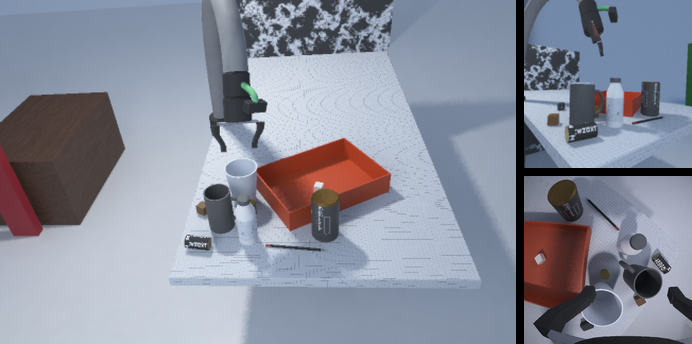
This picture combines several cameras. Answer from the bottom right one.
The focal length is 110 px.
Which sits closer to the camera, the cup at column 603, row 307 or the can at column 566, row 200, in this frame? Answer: the can
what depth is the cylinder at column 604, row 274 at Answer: 286 millimetres
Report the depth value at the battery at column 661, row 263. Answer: 301 millimetres
